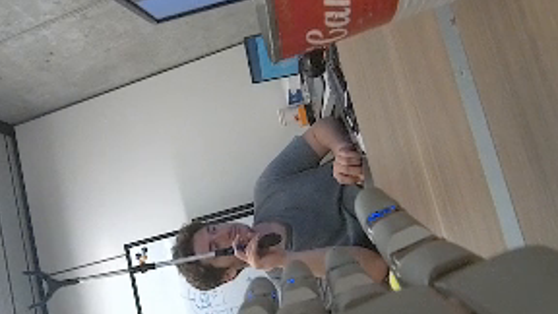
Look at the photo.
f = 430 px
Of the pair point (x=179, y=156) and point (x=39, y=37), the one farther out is point (x=179, y=156).
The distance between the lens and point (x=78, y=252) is 2.17 m.
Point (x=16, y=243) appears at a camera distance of 2.05 m.
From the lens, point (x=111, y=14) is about 1.76 m away.
